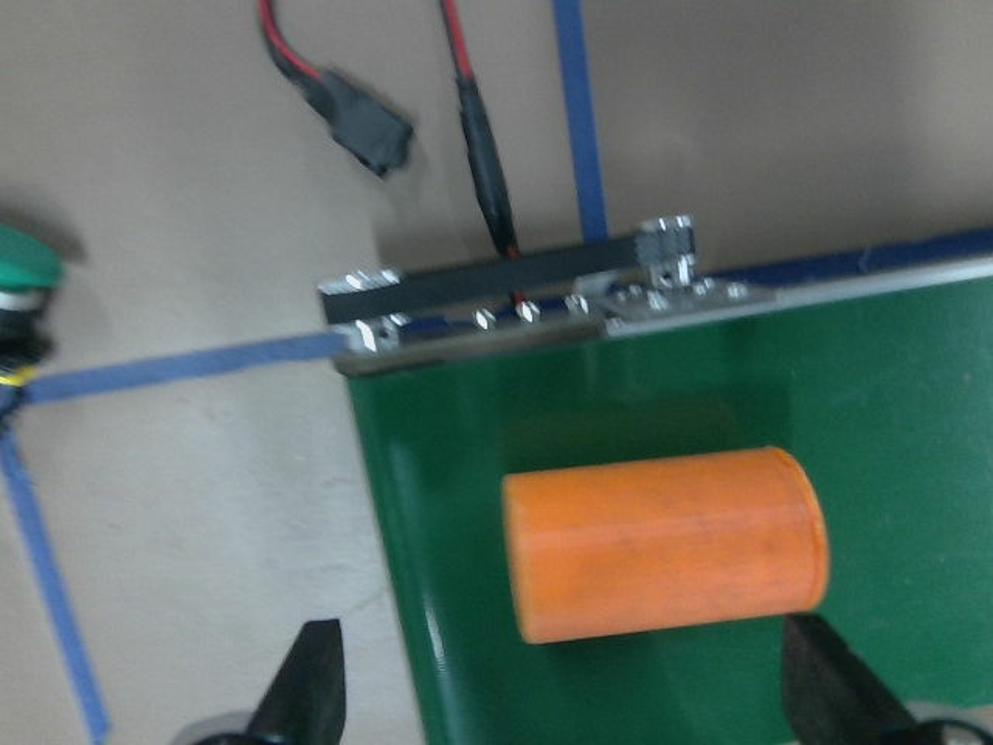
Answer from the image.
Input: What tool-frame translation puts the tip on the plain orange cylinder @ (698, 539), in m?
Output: right 0.042; up 0.008; forward 0.039
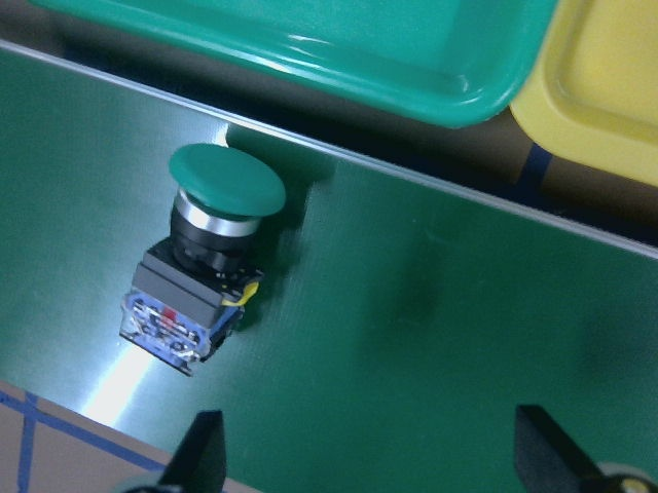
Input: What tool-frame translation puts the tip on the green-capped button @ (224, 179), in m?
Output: left 0.045; up 0.079; forward 0.000
